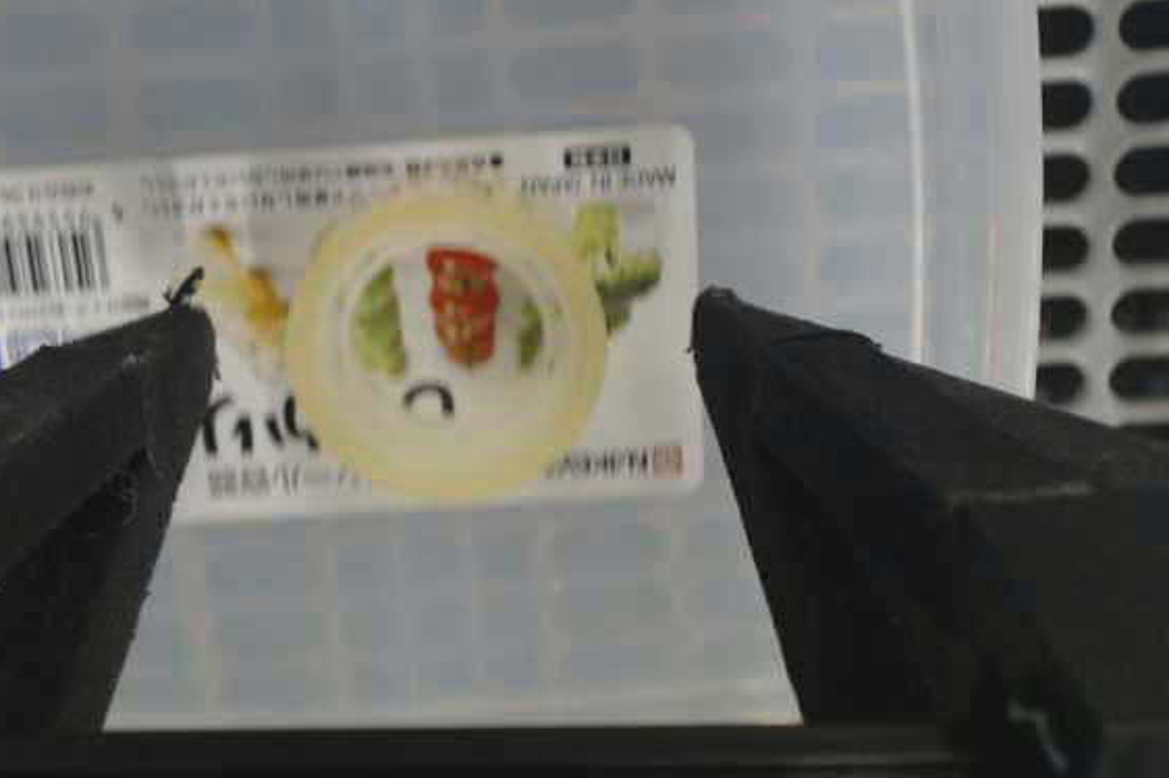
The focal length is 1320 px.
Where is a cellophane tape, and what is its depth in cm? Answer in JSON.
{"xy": [449, 343], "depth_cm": 18.5}
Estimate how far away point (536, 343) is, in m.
0.184
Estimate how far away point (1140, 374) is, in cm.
27.3
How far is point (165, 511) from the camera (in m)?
0.151
